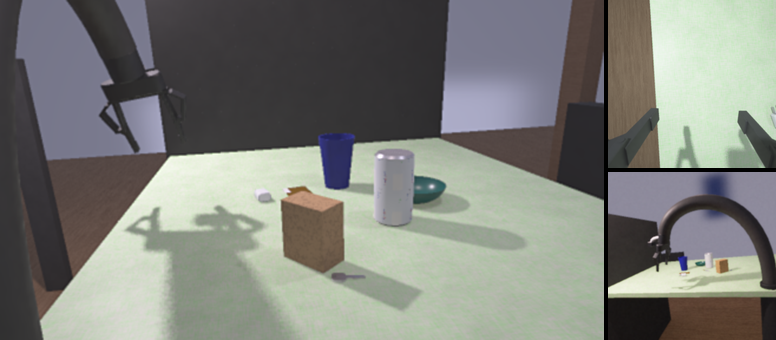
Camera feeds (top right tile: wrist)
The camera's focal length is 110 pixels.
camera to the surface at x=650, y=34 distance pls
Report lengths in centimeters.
Estimated at 103.1 cm.
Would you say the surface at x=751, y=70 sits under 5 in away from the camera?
no
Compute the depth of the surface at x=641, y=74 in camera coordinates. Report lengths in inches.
Around 39.5 in.
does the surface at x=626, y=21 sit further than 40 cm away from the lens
yes
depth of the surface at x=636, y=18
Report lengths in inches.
About 40.5 in.
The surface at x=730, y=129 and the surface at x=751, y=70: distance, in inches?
Approximately 5.8 in.
